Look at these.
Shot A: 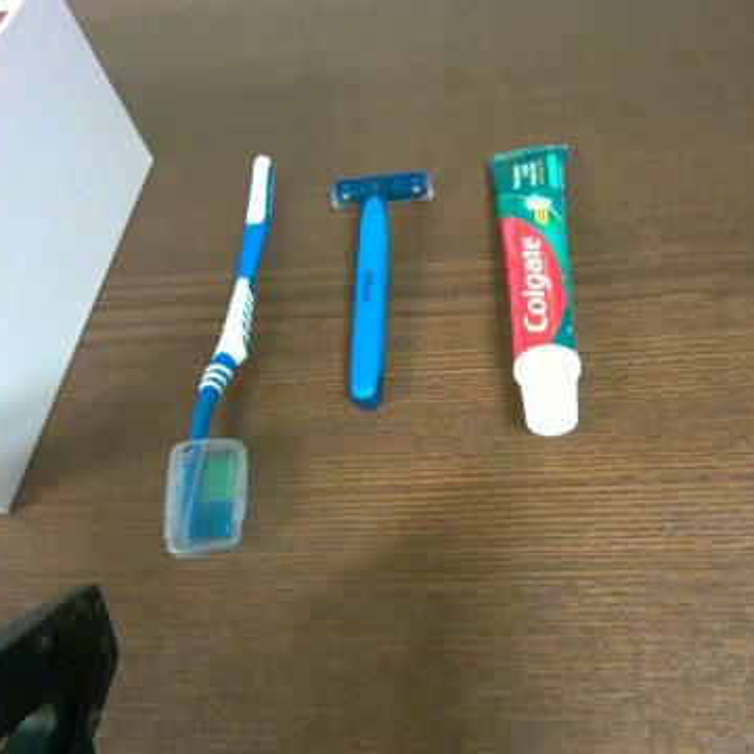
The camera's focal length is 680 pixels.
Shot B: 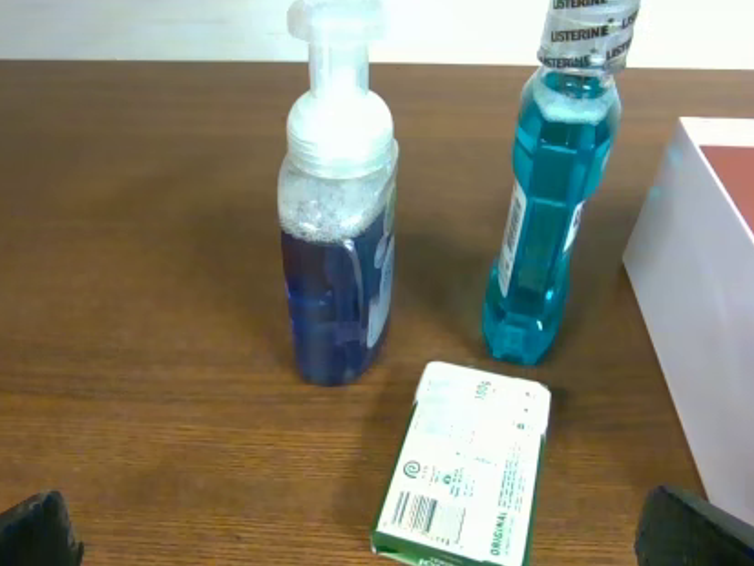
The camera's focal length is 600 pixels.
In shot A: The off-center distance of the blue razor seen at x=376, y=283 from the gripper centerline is 2.4 cm left.
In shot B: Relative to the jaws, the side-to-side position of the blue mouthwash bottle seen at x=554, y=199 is 7.7 cm right.
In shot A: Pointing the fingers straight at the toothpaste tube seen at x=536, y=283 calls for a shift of 3.3 cm right and 0.2 cm up.
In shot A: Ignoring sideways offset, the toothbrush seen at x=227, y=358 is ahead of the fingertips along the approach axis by 15.5 cm.
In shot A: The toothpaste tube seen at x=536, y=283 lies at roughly 23.6 cm from the camera.
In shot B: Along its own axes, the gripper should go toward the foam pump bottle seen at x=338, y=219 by 0.9 cm left and 0.3 cm up.
